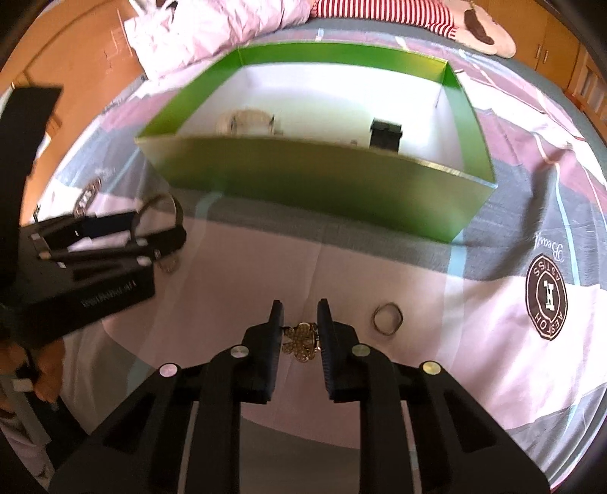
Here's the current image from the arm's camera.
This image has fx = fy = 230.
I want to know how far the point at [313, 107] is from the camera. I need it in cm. Roughly 24.3 centimeters.
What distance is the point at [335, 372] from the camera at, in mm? It's roughly 72 millimeters from the lens.
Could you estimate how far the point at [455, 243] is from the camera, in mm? 153 millimeters.
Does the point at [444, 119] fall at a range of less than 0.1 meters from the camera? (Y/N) N.
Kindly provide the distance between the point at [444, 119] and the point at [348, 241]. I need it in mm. Best guess: 185 millimeters.
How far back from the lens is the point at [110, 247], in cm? The depth is 9.5 centimeters.
